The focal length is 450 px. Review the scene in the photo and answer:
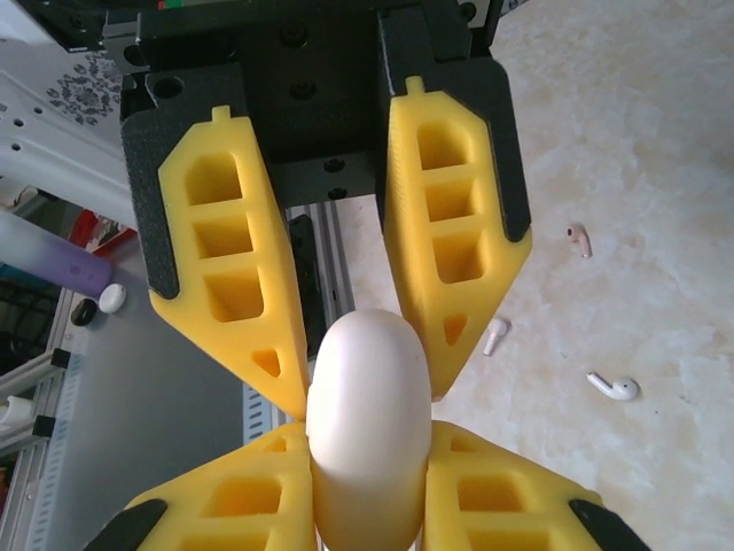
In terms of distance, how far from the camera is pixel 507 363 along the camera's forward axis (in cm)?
37.8

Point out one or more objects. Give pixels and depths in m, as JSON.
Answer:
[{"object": "wireless bluetooth earbuds", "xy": [493, 336], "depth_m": 0.391}, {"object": "case", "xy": [369, 402], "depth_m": 0.070}]

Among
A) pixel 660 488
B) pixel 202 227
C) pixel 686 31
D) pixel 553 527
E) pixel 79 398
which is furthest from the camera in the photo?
pixel 79 398

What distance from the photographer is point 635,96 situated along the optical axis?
1.390ft

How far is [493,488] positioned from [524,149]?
45.2cm

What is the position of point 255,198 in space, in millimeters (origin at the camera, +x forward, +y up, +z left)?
(90, 16, 22)

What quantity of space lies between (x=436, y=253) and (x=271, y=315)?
0.036 m

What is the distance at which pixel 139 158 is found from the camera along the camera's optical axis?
0.089 meters

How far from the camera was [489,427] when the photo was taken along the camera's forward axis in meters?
0.363

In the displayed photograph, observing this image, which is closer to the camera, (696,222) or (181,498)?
(181,498)

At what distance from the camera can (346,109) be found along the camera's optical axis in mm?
124

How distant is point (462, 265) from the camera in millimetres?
100

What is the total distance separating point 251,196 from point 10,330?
3.093 meters

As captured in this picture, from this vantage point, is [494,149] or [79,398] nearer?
[494,149]

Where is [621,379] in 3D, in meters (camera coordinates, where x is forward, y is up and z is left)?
(0.326, -0.072, -0.185)

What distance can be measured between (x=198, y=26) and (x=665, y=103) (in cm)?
45.0

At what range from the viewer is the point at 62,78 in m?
0.506

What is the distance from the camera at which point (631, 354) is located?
1.095 feet
